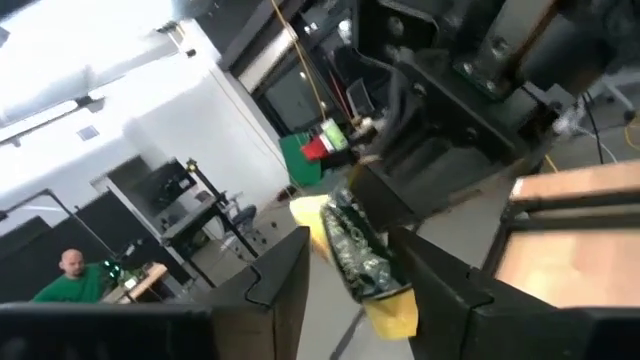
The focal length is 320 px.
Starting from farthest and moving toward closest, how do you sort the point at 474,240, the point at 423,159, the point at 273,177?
1. the point at 273,177
2. the point at 474,240
3. the point at 423,159

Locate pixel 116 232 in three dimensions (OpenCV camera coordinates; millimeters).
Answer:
(-2058, 491, 3208)

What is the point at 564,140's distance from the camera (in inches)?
83.15

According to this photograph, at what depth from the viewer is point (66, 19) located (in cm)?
245.4

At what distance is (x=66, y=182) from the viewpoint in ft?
10.80

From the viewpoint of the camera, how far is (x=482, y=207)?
2.12m

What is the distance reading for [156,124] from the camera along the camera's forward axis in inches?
154.59

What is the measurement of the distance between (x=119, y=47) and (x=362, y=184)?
4092mm

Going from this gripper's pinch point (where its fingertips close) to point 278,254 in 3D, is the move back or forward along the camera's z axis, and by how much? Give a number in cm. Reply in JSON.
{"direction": "back", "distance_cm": 3.0}

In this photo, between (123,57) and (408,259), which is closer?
(408,259)

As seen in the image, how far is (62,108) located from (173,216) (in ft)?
5.42

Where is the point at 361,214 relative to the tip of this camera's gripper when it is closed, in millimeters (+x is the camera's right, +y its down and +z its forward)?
(4, -8, 8)

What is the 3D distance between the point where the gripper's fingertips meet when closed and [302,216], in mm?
26

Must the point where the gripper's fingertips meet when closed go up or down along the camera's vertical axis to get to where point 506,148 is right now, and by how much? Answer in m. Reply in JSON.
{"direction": "up", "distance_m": 0.031}

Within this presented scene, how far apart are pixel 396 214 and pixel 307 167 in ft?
15.31

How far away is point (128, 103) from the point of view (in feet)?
12.36

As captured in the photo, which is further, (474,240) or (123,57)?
(123,57)

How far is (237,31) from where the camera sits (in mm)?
3997

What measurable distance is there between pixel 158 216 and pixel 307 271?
3.42 m

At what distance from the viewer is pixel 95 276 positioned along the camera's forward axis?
2.77 meters

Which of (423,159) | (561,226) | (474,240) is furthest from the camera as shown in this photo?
(474,240)

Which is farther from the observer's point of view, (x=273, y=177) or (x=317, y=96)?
(x=273, y=177)

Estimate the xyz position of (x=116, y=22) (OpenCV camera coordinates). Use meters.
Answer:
(-1.865, -1.454, 2.898)

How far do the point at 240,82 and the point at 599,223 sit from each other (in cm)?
470.5

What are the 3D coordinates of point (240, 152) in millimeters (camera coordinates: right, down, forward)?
(-1156, -433, 4561)

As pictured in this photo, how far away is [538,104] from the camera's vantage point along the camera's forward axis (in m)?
0.12

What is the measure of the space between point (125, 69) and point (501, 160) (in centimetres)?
451.1
